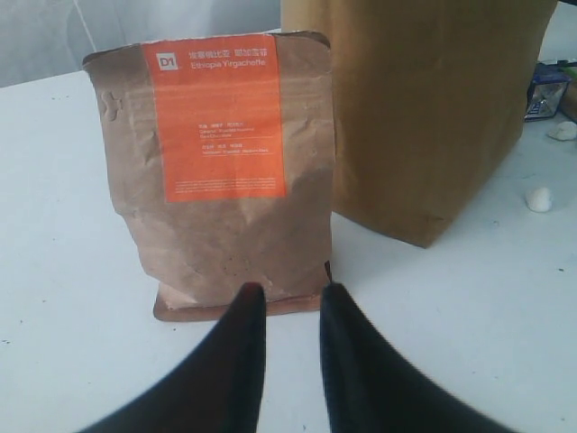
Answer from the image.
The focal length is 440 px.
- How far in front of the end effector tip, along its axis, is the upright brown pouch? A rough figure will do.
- approx. 13 centimetres
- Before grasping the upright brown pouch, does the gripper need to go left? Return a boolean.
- true
